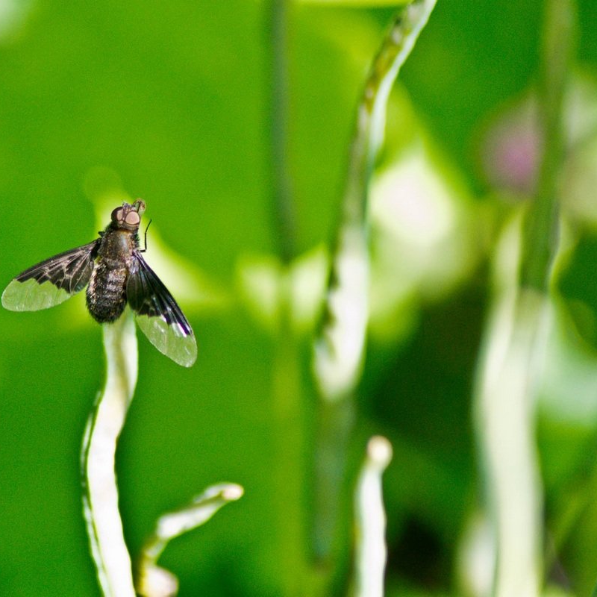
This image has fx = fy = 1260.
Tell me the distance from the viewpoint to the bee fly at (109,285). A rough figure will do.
About 4 inches
